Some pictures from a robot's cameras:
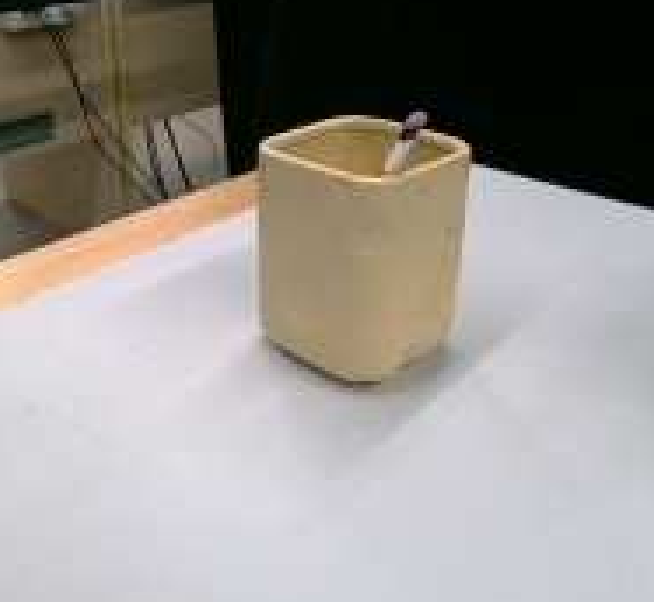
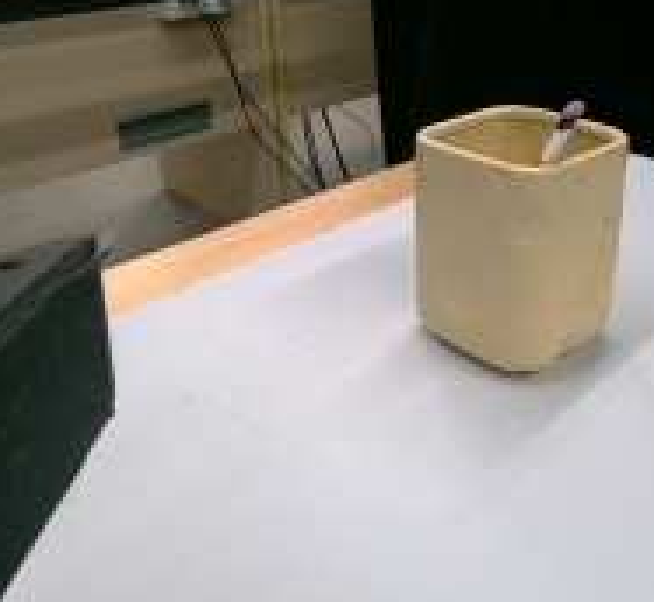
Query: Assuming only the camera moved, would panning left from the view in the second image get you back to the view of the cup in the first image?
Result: No.
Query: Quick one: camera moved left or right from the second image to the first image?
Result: Right.
